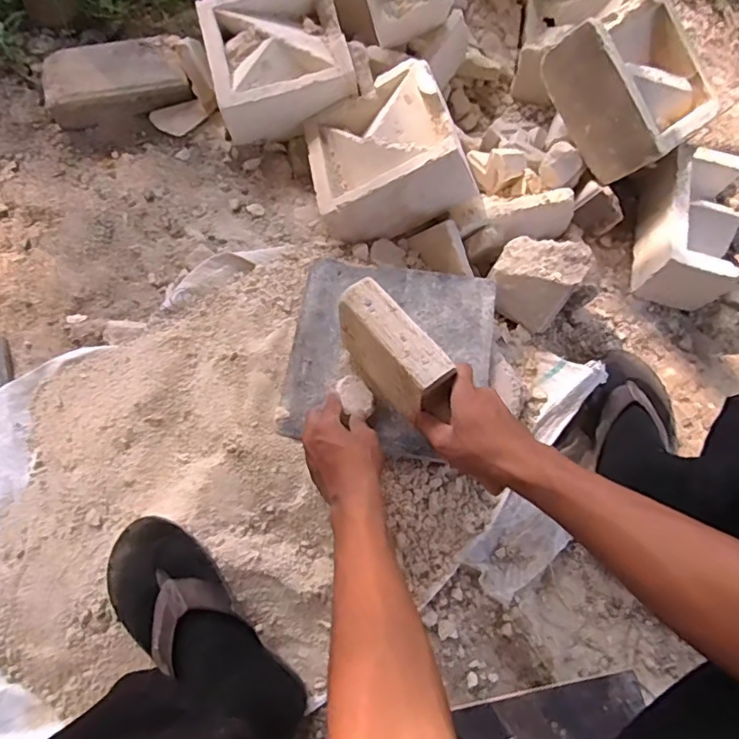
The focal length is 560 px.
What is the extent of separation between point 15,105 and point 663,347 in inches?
41.92

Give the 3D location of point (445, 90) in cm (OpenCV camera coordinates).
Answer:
(12.1, -44.7, 90.0)

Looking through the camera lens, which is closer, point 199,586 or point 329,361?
point 199,586

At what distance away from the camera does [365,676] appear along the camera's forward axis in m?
0.34

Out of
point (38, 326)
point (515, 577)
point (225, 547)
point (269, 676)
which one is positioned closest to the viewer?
point (269, 676)

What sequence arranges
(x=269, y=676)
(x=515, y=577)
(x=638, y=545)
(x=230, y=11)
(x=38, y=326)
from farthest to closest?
(x=230, y=11) > (x=38, y=326) > (x=515, y=577) > (x=269, y=676) > (x=638, y=545)

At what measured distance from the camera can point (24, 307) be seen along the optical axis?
76.4cm

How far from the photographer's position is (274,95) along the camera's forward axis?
2.570 feet

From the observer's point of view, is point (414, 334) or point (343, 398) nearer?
point (414, 334)

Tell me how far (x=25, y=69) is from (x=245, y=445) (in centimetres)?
77.1

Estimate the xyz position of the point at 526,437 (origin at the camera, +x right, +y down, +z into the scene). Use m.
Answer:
(0.140, 0.061, 0.497)

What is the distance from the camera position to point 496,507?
0.68m

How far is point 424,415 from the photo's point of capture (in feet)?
1.88

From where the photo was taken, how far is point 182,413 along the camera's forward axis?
674mm

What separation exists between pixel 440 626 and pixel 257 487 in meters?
0.27

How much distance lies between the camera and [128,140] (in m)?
0.86

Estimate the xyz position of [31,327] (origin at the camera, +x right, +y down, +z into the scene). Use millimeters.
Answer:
(-464, -56, 755)

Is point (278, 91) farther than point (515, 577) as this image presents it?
Yes

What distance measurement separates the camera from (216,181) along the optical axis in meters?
0.84

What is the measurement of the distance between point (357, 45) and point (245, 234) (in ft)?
1.15

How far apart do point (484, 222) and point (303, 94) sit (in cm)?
31.7

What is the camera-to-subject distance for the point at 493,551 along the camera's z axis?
2.176 feet

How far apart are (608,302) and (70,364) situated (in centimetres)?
75.2
